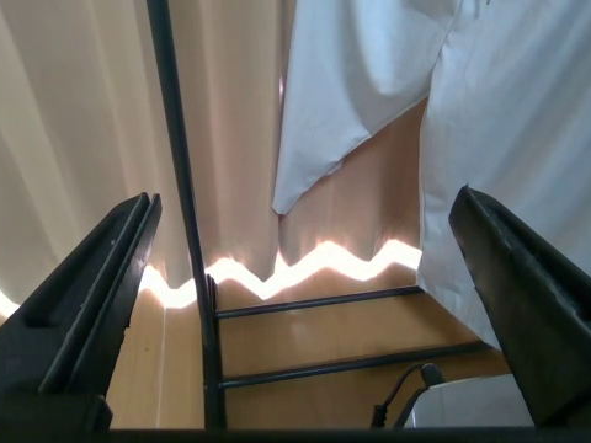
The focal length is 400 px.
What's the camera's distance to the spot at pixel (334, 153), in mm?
715 millimetres.

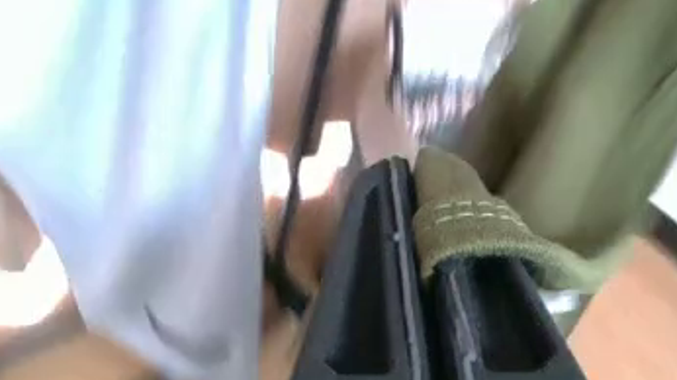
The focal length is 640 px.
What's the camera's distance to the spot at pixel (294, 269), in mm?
1119 millimetres.

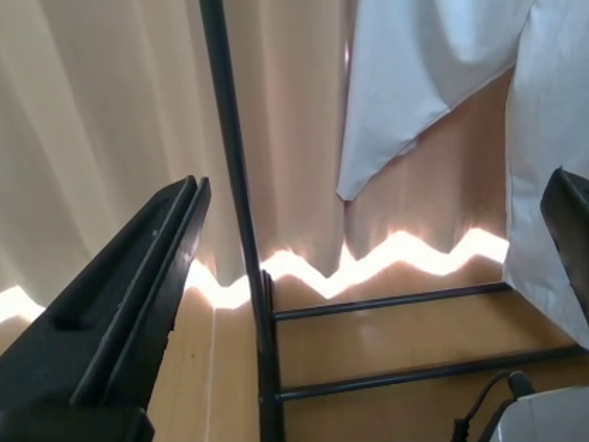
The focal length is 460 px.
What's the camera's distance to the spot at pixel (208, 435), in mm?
749 millimetres.

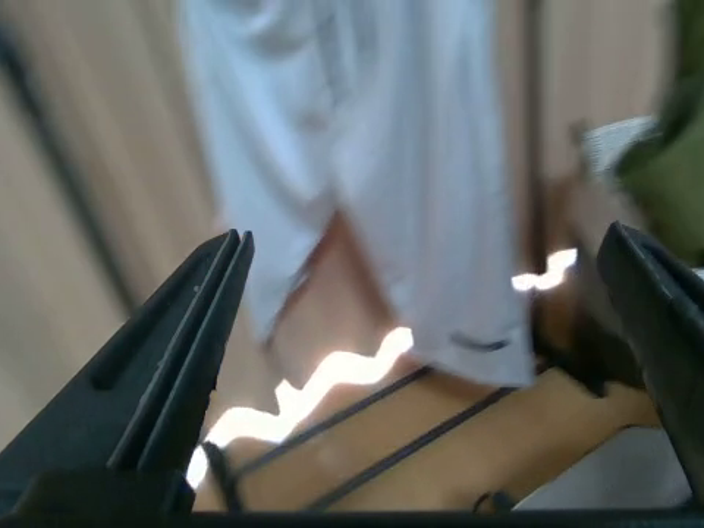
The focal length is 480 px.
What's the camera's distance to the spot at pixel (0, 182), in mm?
686 millimetres.

